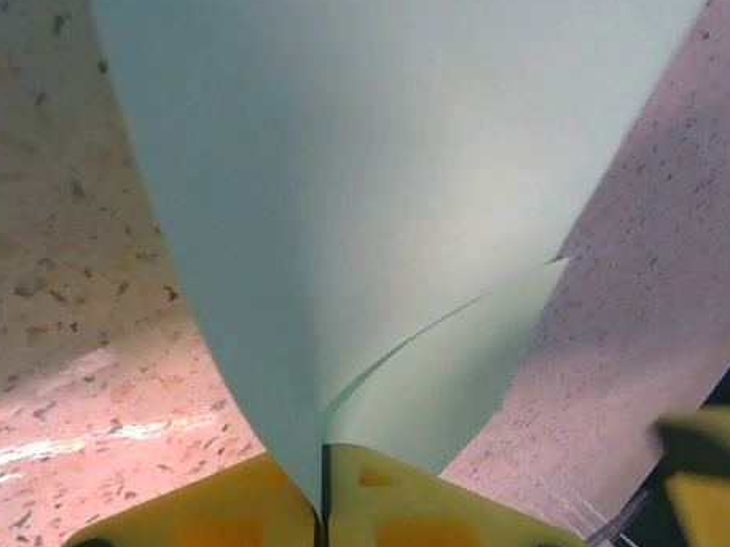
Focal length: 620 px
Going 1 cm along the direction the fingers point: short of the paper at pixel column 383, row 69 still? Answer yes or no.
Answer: Yes
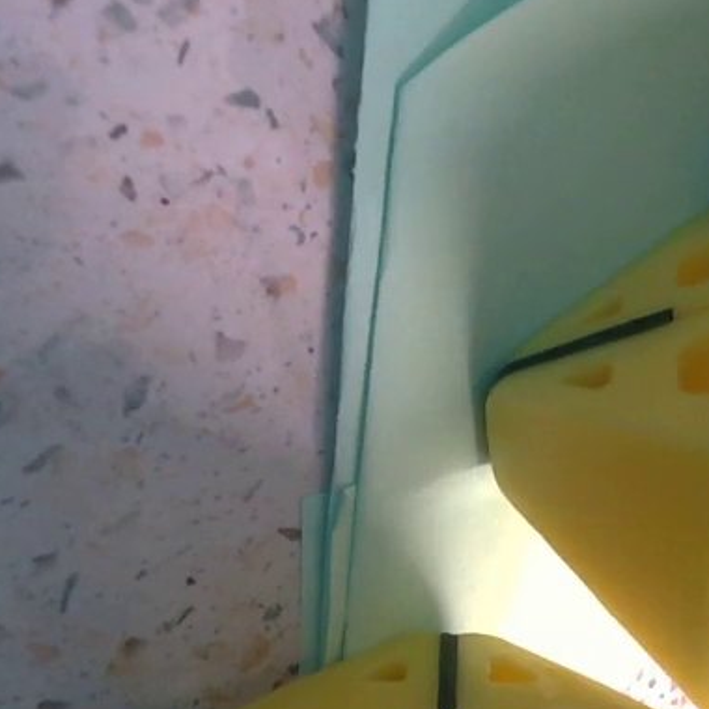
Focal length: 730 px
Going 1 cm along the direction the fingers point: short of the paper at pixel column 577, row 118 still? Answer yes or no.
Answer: Yes
